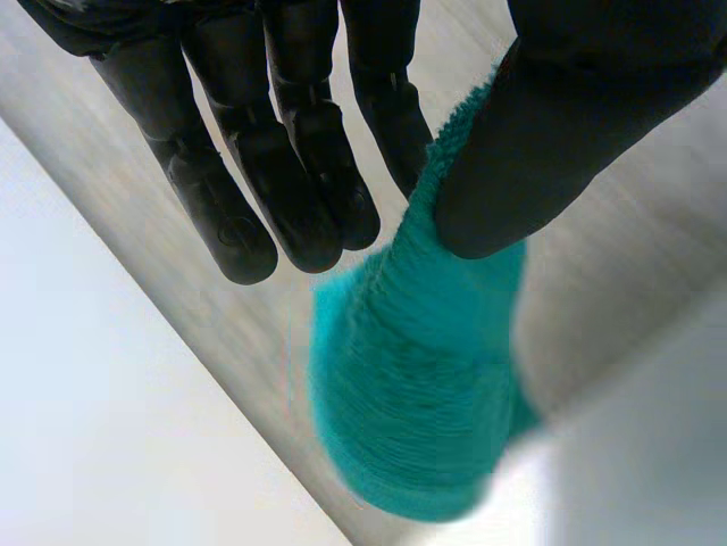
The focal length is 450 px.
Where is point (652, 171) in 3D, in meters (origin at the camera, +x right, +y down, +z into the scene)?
(0.371, -0.136, 0.570)

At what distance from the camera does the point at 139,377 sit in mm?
551

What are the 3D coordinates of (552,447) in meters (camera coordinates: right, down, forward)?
(0.227, 0.206, 0.535)

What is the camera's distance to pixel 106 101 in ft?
2.04

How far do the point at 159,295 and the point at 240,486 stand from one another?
0.905ft

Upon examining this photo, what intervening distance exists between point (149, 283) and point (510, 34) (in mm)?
593

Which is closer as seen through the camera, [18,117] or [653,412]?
[653,412]

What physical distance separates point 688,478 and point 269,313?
0.48 meters

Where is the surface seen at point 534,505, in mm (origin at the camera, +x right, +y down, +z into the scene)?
(184, 247, 478)

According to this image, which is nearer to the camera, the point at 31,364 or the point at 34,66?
the point at 31,364

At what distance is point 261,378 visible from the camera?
608 millimetres

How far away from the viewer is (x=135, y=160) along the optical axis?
0.62 meters

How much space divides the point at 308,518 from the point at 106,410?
0.28 meters

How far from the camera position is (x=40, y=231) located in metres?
0.58

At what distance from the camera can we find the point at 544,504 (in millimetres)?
469

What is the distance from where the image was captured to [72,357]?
1.743ft

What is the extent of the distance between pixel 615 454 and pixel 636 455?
25 mm

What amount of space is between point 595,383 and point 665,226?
0.22m

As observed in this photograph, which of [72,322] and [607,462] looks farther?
[72,322]

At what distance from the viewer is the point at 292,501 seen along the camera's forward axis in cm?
55.6

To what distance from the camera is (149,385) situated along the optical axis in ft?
1.81
